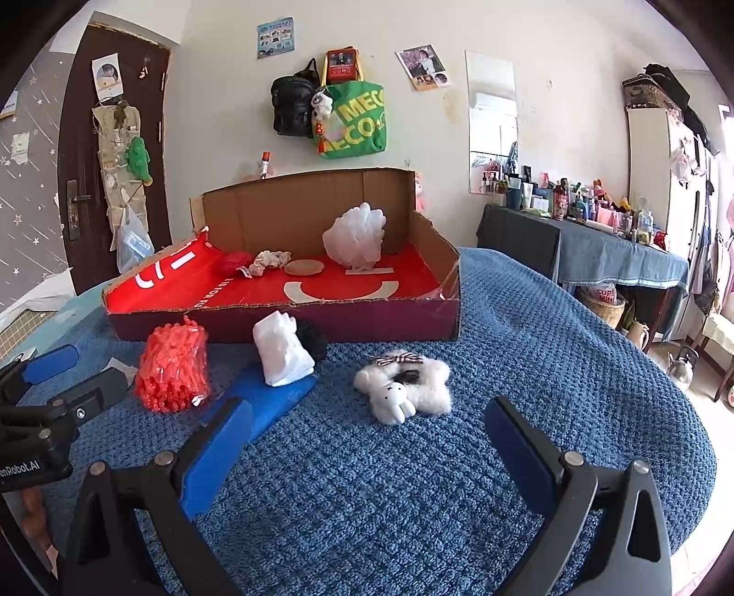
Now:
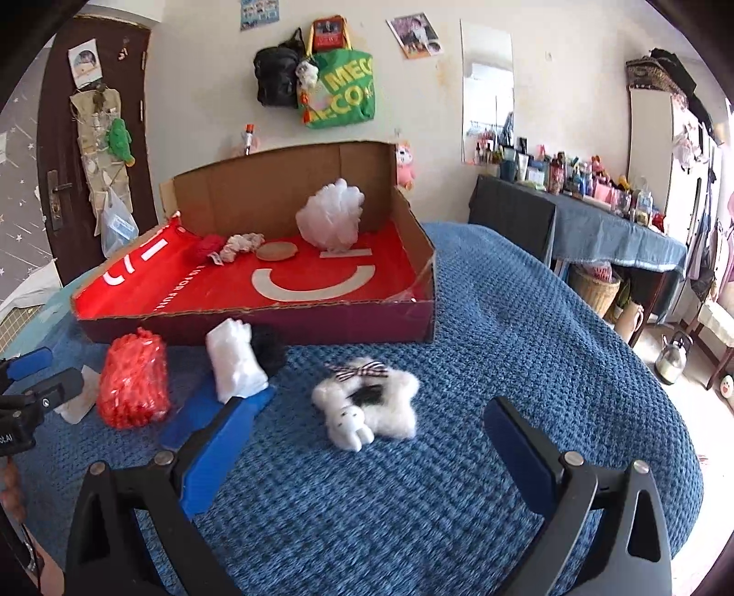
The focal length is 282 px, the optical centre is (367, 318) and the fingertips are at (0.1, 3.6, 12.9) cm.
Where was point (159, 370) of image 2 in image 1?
[201, 358]
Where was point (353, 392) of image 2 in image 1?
[393, 376]
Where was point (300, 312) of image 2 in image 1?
[343, 307]
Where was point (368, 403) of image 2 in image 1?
[408, 382]
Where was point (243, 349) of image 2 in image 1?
[291, 338]
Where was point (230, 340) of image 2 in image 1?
[279, 330]
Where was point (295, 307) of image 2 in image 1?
[340, 302]
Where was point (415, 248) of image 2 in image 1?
[438, 259]
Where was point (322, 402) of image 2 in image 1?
[365, 385]
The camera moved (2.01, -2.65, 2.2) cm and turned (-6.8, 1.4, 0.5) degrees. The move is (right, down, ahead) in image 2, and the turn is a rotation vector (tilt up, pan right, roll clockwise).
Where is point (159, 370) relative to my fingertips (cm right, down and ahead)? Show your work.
Same point in image 1: (201, 358)
Lens distortion: too large to triangulate
Depth by eye: about 15.0 cm
Right of the camera: about -14.1 cm
Down from the camera: about 3.5 cm
From the fingertips = (right, down, depth) - fingertips = (-14.1, 3.5, 15.0) - (0.1, 3.6, 12.9) = (-14.2, -0.1, 2.1) cm
Would closing now pinch that exact spot? no
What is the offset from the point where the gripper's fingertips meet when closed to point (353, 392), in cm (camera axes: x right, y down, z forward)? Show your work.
Same point in image 1: (393, 376)
Lens distortion: small
Without the rotation = (393, 376) rotated by (6.8, -1.4, -0.5) degrees = (386, 342)
Disparity in y = 342 - 392 = -50 px
Pixels from centre = 342 - 318 = 24 px
Depth = (focal length * move down - pixels from centre * move ahead) / disparity = (282 * (-2.65) - 24 * 2.2) / (-50) = (-747.3 - 52.8) / (-50) = -800.1 / (-50) = 16.0 cm
Right of the camera = (x - centre x) * depth / focal length = (353 - 367) * 16.0 / 282 = -0.8 cm
Down from the camera = (y - centre y) * depth / focal length = (392 - 318) * 16.0 / 282 = 4.2 cm
From the fingertips = (right, down, depth) - fingertips = (-0.8, 4.2, 16.0) - (0.1, 3.6, 12.9) = (-0.9, 0.6, 3.1) cm
Would closing now pinch that exact spot? no
